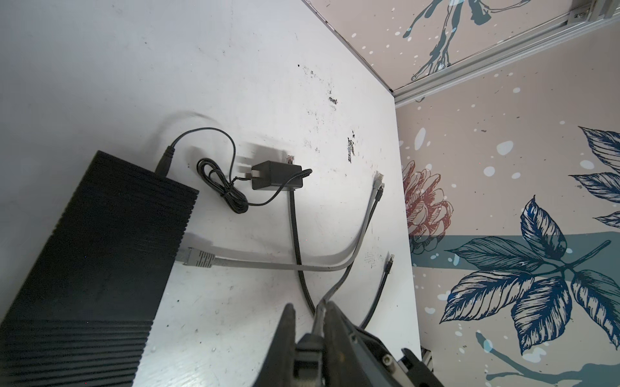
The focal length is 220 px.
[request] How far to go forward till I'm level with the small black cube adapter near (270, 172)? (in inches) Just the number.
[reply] 5.8
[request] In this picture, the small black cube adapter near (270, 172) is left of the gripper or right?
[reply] left
